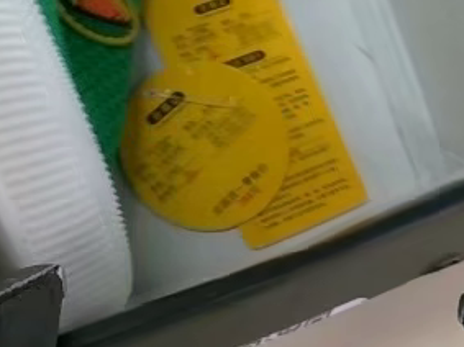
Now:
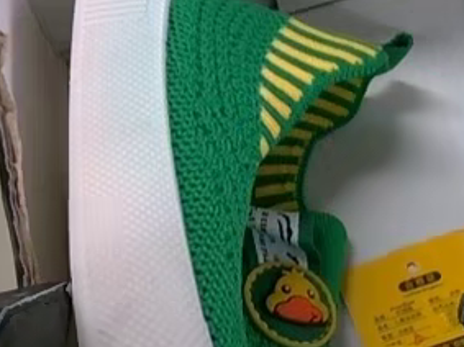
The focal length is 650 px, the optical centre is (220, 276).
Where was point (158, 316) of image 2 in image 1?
out of view
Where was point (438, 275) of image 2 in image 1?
[228, 0]
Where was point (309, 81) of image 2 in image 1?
out of view
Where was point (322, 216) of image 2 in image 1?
out of view
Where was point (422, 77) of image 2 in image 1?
out of view
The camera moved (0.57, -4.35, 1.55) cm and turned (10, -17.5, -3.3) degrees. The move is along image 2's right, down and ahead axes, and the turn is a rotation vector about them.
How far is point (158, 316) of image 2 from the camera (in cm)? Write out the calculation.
In image 1: out of view, so can't triangulate
Estimated depth ≈ 10.3 cm
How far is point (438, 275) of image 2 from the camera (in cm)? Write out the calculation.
In image 1: (228, 0)
Lens distortion: small
Without the rotation = (228, 0) rotated by (-10, 17.5, 3.3) degrees = (441, 122)
Parallax in y = 122 − 275 = -153 px
Pixels from centre = 122 − 276 = -154 px
Depth = (focal length × move down − pixels from centre × move ahead) ÷ parallax = (650 × (-4.35) − (-154) × 1.55) ÷ (-153) = (-2827.5 − (-238.7)) ÷ (-153) = -2588.8 ÷ (-153) = 16.9 cm
